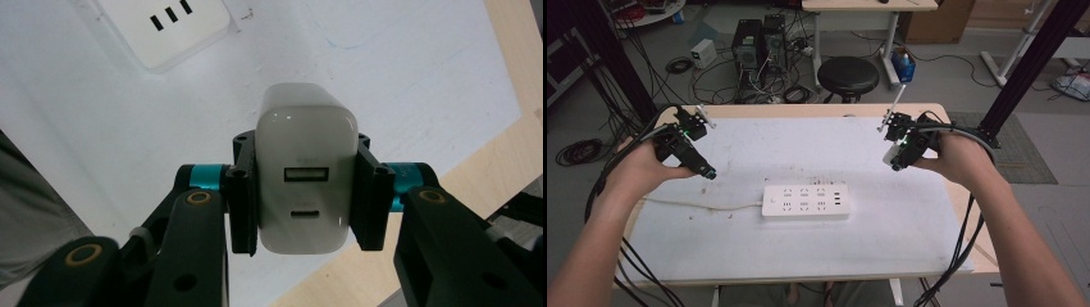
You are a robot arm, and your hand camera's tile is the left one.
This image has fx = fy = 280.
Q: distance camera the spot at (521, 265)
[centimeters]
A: Roughly 6.2 cm.
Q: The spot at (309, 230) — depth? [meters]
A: Roughly 0.100 m.
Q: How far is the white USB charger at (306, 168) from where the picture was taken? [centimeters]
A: Roughly 9.3 cm.
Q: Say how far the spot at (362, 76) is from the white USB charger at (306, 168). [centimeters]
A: Roughly 24.9 cm.
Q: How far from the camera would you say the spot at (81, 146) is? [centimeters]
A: Roughly 25.5 cm.
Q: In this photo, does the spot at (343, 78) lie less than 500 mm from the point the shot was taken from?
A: Yes.
